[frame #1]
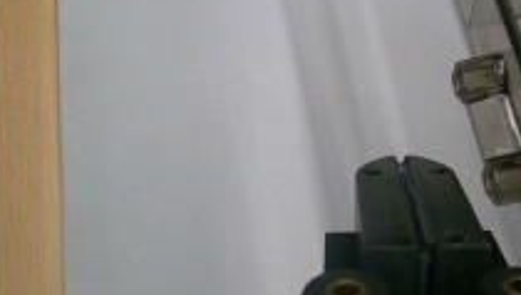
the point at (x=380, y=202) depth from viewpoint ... 9.0 cm
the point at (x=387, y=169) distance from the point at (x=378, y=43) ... 11.8 cm
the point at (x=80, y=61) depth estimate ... 23.0 cm
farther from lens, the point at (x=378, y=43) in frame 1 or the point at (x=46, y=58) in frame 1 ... The point at (x=46, y=58) in frame 1
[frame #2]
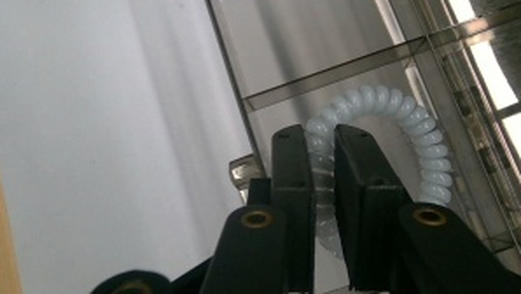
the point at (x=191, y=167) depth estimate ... 20.7 cm
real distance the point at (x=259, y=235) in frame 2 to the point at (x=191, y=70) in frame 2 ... 16.3 cm
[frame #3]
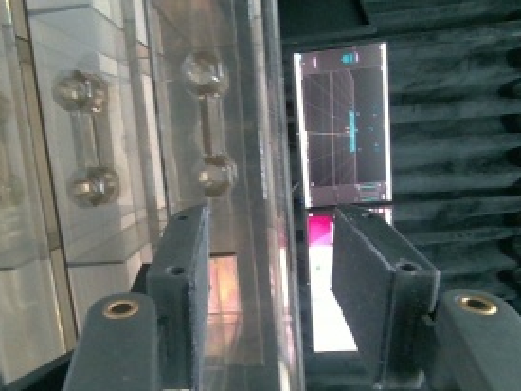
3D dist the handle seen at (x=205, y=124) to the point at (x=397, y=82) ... 186.7 cm
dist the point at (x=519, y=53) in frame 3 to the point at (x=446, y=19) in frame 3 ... 33.8 cm
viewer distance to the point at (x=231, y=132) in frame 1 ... 20.9 cm
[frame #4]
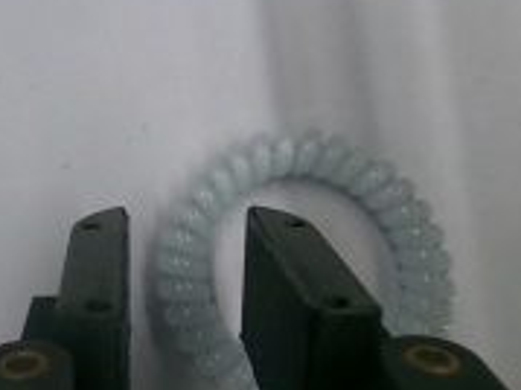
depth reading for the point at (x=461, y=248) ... 13.0 cm
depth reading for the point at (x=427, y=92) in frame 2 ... 19.1 cm
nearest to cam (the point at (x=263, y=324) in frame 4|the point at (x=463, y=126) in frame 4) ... The point at (x=263, y=324) in frame 4
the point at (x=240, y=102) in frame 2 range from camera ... 21.1 cm
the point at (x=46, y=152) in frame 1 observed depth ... 23.8 cm
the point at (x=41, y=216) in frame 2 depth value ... 20.9 cm
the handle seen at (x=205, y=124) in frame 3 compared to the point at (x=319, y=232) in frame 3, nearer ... The handle seen at (x=205, y=124) in frame 3
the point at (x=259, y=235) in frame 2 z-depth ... 6.6 cm
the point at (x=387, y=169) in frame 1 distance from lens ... 10.9 cm
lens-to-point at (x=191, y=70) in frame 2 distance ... 21.4 cm
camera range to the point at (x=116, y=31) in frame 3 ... 11.0 cm
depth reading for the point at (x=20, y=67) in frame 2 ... 22.0 cm
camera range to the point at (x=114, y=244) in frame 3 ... 10.2 cm
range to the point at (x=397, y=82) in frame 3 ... 180.4 cm
